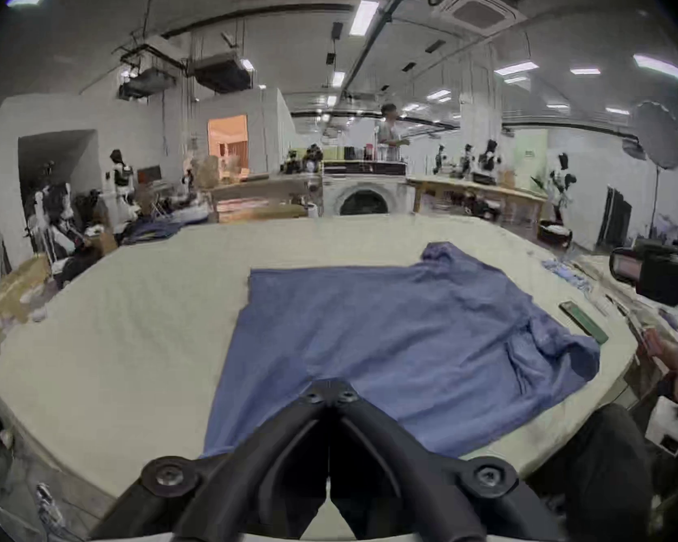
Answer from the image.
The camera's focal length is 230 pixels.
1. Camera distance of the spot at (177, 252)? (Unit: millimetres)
about 656mm
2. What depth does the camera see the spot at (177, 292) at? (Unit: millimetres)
about 437mm
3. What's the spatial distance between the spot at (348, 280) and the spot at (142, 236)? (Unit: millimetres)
about 970mm
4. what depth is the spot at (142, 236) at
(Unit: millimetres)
about 786mm
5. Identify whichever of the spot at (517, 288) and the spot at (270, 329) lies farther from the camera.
the spot at (517, 288)
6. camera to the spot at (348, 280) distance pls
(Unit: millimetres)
about 482mm
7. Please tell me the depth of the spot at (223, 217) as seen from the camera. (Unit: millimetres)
about 1808mm
